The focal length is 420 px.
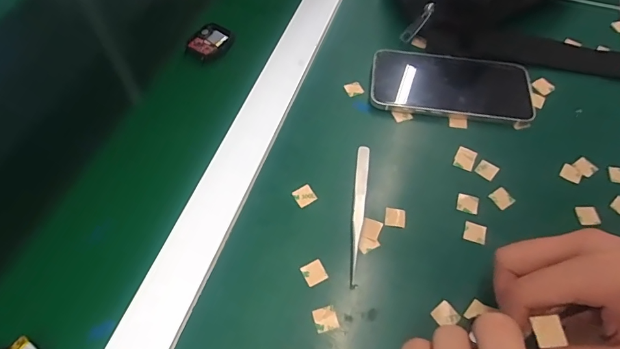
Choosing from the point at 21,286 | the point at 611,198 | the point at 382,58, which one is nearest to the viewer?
the point at 611,198

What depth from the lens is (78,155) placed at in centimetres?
102.3

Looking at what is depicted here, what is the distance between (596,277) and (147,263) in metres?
1.064

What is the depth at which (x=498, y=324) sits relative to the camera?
0.670ft

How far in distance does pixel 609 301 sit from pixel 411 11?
31.9 centimetres

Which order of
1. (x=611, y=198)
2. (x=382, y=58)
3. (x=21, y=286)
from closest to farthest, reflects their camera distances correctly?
1. (x=611, y=198)
2. (x=382, y=58)
3. (x=21, y=286)

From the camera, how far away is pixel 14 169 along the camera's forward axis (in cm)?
96.1

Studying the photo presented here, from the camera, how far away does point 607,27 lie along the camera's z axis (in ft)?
1.496

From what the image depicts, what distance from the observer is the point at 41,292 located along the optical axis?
969mm

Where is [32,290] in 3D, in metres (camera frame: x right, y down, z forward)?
(-0.635, 0.264, 0.958)

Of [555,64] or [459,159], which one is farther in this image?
[555,64]

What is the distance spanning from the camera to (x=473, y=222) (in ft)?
1.057

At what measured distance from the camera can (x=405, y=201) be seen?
13.09 inches

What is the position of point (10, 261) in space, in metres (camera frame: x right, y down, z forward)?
(-0.678, 0.196, 0.947)

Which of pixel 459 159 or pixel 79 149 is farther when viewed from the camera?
pixel 79 149

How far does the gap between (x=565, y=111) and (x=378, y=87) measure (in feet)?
0.566

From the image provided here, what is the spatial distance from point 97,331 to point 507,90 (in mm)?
1035

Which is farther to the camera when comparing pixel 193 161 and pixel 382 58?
pixel 193 161

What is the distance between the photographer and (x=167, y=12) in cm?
187.7

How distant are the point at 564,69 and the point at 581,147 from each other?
95 mm

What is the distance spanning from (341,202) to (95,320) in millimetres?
858

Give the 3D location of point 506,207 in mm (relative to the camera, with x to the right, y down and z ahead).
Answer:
(154, 26, 328)

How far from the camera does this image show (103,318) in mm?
1013
